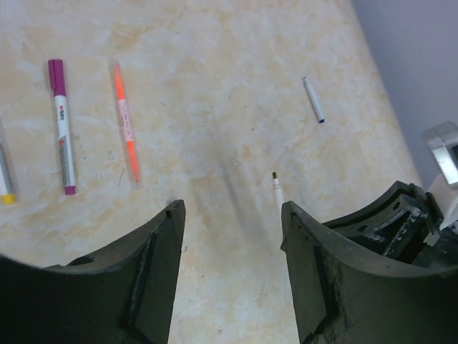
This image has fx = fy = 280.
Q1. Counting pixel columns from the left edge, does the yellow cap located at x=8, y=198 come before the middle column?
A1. Yes.

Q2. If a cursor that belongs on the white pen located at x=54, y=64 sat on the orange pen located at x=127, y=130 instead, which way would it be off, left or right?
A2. Right.

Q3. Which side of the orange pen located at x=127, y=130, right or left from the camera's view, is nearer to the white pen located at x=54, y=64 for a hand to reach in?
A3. Left.

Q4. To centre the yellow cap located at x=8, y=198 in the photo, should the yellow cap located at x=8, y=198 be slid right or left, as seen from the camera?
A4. Right.

